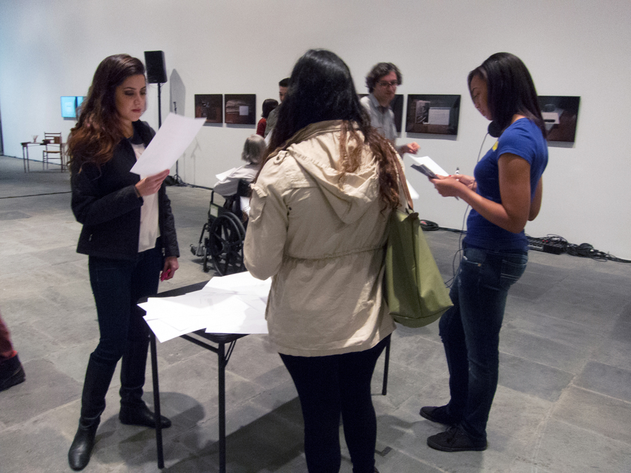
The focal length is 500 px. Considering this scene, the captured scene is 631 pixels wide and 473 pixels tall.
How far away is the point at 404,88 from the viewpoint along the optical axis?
20.4 ft

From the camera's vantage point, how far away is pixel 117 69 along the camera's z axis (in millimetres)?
1656

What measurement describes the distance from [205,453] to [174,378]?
657 mm

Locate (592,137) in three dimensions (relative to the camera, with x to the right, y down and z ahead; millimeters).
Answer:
(2847, -1014, 5102)

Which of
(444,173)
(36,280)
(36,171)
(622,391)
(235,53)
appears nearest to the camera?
(444,173)

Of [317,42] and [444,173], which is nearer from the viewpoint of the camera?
[444,173]

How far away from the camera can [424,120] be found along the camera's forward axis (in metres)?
6.13

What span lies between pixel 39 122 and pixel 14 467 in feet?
41.9

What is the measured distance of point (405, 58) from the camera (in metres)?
6.14

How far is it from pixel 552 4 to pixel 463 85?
1160mm

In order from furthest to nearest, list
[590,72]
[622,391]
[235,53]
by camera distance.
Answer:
1. [235,53]
2. [590,72]
3. [622,391]

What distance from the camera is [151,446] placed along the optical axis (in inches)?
77.6

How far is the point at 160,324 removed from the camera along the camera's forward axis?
147cm

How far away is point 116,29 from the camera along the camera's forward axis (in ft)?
32.4

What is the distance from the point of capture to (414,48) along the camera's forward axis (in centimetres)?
604

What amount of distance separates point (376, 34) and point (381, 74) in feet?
11.7

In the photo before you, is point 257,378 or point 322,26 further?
point 322,26

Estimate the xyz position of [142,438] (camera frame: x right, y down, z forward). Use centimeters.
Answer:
(-70, 82, 202)

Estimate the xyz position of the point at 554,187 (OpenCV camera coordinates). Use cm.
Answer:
(261, -53, 541)

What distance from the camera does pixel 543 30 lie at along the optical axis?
5.17 metres

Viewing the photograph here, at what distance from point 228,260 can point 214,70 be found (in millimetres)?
5558

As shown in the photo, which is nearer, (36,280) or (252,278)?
(252,278)

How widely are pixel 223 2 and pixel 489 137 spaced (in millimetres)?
4956
